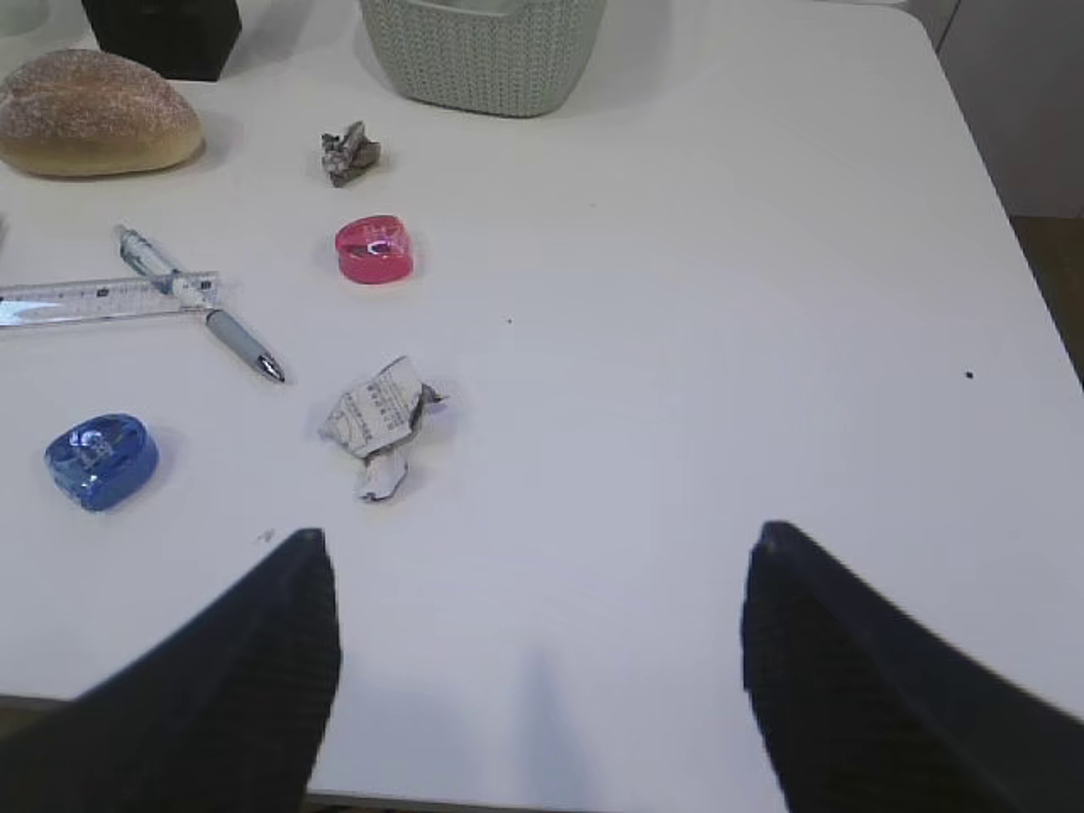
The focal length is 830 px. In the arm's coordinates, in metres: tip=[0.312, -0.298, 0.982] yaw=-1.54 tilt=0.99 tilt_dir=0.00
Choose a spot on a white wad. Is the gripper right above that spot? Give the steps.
White wad: at (381, 422)
Spot straight below the gripper: (504, 761)
Error right in the image ≈ -0.057 m
Error up in the image ≈ 0.141 m
Image right, in the arm's axes = (cos(yaw), sin(yaw)) = (cos(-1.54), sin(-1.54)) = (0.031, -1.000)
Image up, in the arm's axes = (-sin(yaw), cos(yaw)) = (1.000, 0.031)
Move = error right × image right + error up × image up = -0.057 × (0.031, -1.000) + 0.141 × (1.000, 0.031) = (0.139, 0.061) m
Goal = tip + move = (0.312, -0.298) + (0.139, 0.061) = (0.451, -0.237) m
Length of the move = √(0.139² + 0.061²) = 0.152 m
Lined up (within 0.02 m)? 0.152 ≥ 0.02, so no
